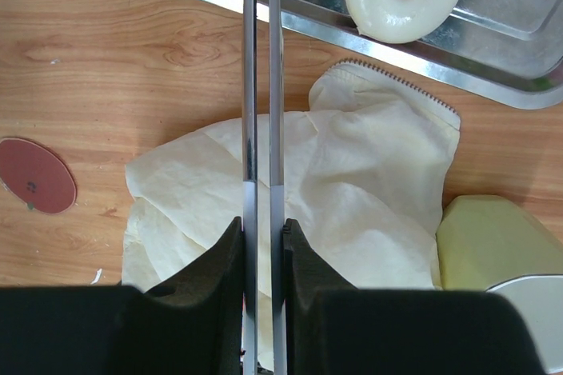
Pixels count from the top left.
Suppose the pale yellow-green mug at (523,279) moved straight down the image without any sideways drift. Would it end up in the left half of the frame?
no

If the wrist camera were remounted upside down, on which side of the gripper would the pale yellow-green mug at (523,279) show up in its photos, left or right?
left

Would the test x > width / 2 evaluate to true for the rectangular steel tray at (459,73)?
yes

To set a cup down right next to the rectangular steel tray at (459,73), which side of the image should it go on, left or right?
right

